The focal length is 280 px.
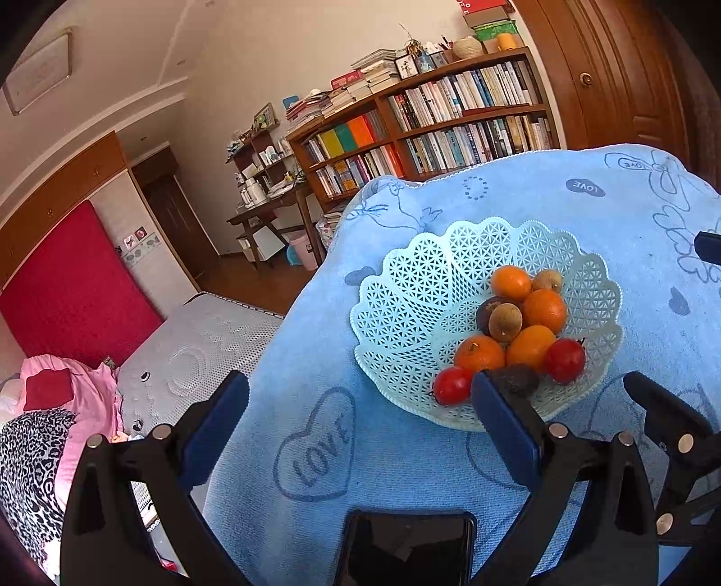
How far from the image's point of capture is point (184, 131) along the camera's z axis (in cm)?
302.0

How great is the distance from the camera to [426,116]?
1.163 m

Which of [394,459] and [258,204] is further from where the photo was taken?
[258,204]

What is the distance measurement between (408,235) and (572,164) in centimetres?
39.4

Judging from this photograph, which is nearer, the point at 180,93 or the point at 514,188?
the point at 514,188

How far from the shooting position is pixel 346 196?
1.799 m

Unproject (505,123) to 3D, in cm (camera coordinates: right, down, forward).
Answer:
(67.2, -77.6, 94.7)

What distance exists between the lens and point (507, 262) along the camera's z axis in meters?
0.249

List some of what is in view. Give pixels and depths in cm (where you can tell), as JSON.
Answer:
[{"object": "dark phone", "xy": [405, 549]}, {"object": "pale mint lattice basket", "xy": [405, 293], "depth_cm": 26.2}, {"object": "blue towel", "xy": [325, 451], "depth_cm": 14.7}, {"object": "bed", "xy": [202, 347], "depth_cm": 123.5}]

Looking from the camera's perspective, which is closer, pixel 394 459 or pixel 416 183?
pixel 394 459

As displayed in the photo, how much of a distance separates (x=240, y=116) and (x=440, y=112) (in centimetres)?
211.0

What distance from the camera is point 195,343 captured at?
1.309 m

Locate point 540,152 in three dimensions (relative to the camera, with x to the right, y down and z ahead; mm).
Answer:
(375, -294, 423)

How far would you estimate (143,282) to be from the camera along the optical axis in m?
2.619

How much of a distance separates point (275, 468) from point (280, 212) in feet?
9.895

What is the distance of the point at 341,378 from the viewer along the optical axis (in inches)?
7.16

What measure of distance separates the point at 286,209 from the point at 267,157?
731 mm

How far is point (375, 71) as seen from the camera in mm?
1051
